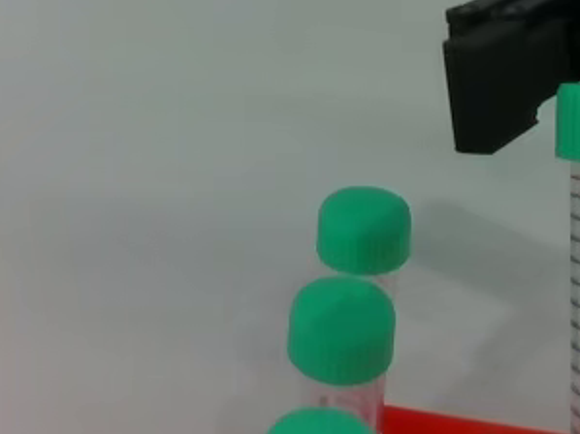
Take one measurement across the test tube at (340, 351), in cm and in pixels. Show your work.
True size ≈ 2.0 cm
Endpoints: (287, 343), (391, 360)
Apparent size = √((391 - 287)² + (360 - 343)²) = 105 px
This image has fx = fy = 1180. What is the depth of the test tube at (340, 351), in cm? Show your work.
Distance = focal length × true size / apparent size = 1180 × 2.0 / 105 = 22.5 cm
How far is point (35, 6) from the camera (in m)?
0.615
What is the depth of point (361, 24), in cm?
63.4
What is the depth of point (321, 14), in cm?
64.2
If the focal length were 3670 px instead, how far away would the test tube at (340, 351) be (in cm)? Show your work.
Distance = focal length × true size / apparent size = 3670 × 2.0 / 105 = 69.9 cm
